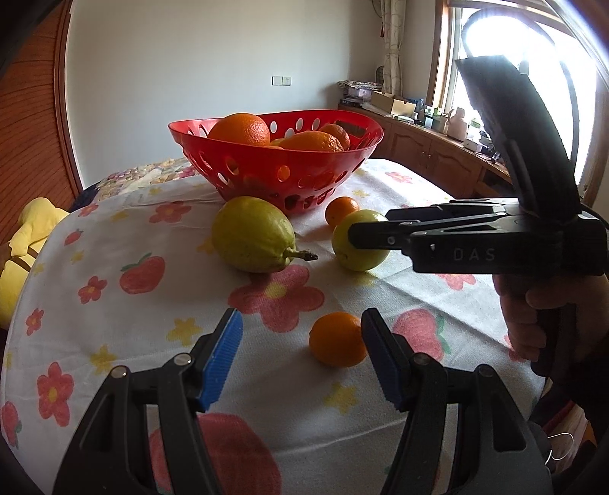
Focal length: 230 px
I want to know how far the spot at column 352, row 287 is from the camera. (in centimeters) 18.3 centimeters
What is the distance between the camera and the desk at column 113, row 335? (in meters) 0.124 meters
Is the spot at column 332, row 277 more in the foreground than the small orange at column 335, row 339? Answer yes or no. no
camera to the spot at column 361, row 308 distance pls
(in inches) 6.6 inches
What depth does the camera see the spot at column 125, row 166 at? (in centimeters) 149.6 centimeters
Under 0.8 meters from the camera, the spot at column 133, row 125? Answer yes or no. no
